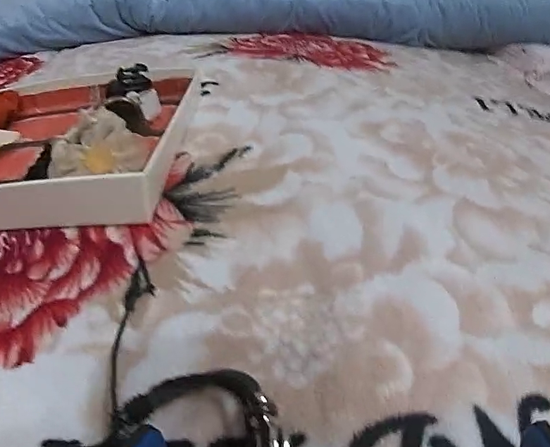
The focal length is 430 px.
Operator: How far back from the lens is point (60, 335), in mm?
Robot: Approximately 186 millimetres.
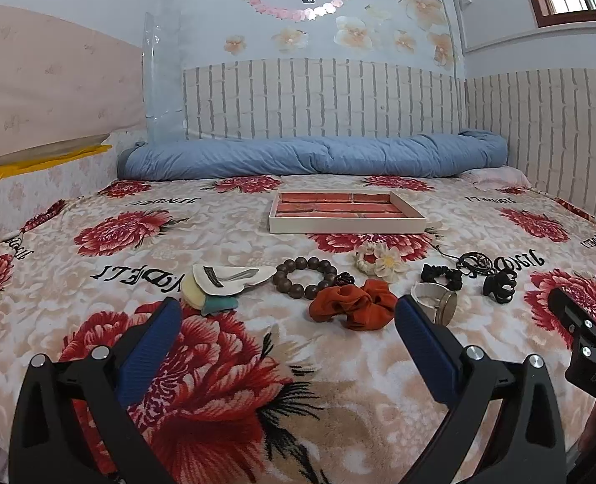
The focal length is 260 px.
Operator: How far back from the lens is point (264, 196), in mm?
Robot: Approximately 744 millimetres.
